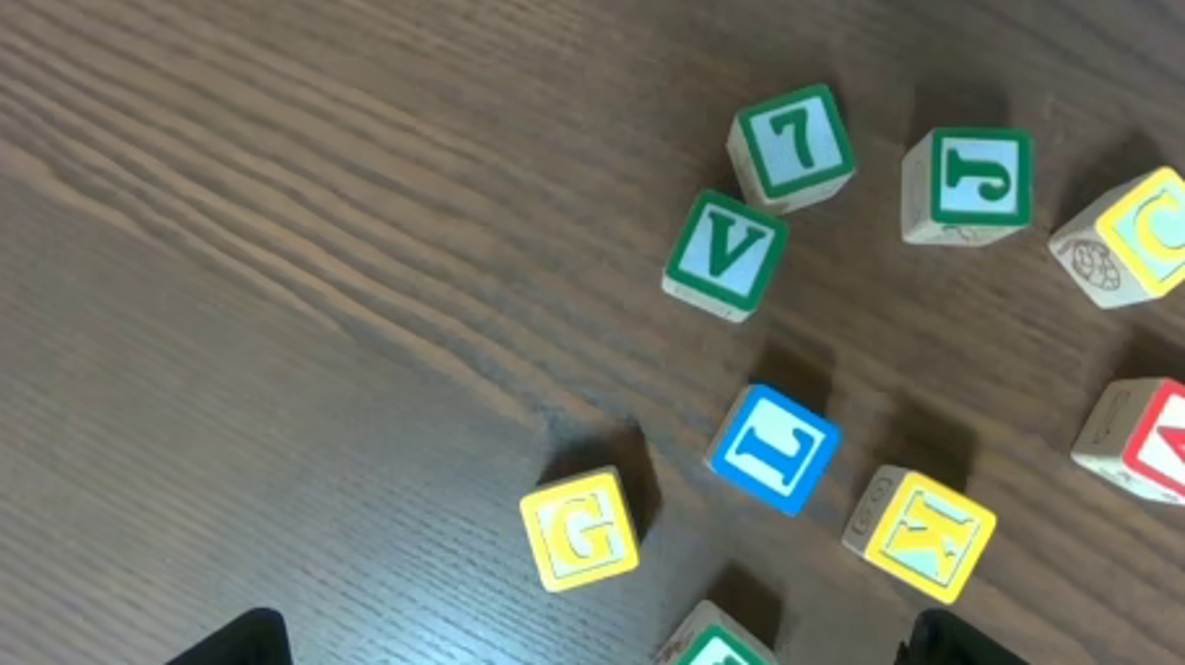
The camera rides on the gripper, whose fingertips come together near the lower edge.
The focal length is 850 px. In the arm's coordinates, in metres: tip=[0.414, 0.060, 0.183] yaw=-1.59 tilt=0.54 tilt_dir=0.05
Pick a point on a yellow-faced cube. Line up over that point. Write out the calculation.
Yellow-faced cube: pixel (578, 526)
Going straight down, the gripper lands at: (603, 519)
Error right in the image: about -0.008 m
Error up in the image: about -0.002 m
Image right, in the arm's axes = (cos(yaw), sin(yaw)) = (cos(-1.59), sin(-1.59)) = (-0.019, -1.000)
Image up, in the arm's axes = (-sin(yaw), cos(yaw)) = (1.000, -0.019)
Move = error right * image right + error up * image up = -0.008 * (-0.019, -1.000) + (-0.002) * (1.000, -0.019) = (-0.002, 0.008) m
Goal = tip + move = (0.414, 0.060) + (-0.002, 0.008) = (0.412, 0.068) m
Length of the move = sqrt((-0.002)^2 + 0.008^2) = 0.008 m
Already lined up (within 0.02 m)? 0.008 < 0.02, so yes
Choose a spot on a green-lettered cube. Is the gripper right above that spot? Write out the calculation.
Green-lettered cube: pixel (965, 170)
Going straight down, the gripper lands at: (603, 519)
Error right in the image: about 0.108 m
Error up in the image: about 0.106 m
Image right, in the arm's axes = (cos(yaw), sin(yaw)) = (cos(-1.59), sin(-1.59)) = (-0.019, -1.000)
Image up, in the arm's axes = (-sin(yaw), cos(yaw)) = (1.000, -0.019)
Move = error right * image right + error up * image up = 0.108 * (-0.019, -1.000) + 0.106 * (1.000, -0.019) = (0.104, -0.110) m
Goal = tip + move = (0.414, 0.060) + (0.104, -0.110) = (0.518, -0.050) m
Length of the move = sqrt(0.104^2 + (-0.110)^2) = 0.151 m
Lined up (within 0.02 m)? 0.151 >= 0.02, so no
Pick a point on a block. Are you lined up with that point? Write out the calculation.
Block: pixel (1144, 235)
Going straight down, the gripper lands at: (603, 519)
Error right in the image: about 0.160 m
Error up in the image: about 0.086 m
Image right, in the arm's axes = (cos(yaw), sin(yaw)) = (cos(-1.59), sin(-1.59)) = (-0.019, -1.000)
Image up, in the arm's axes = (-sin(yaw), cos(yaw)) = (1.000, -0.019)
Move = error right * image right + error up * image up = 0.160 * (-0.019, -1.000) + 0.086 * (1.000, -0.019) = (0.083, -0.162) m
Goal = tip + move = (0.414, 0.060) + (0.083, -0.162) = (0.497, -0.102) m
Length of the move = sqrt(0.083^2 + (-0.162)^2) = 0.182 m
Lined up (within 0.02 m)? 0.182 >= 0.02, so no
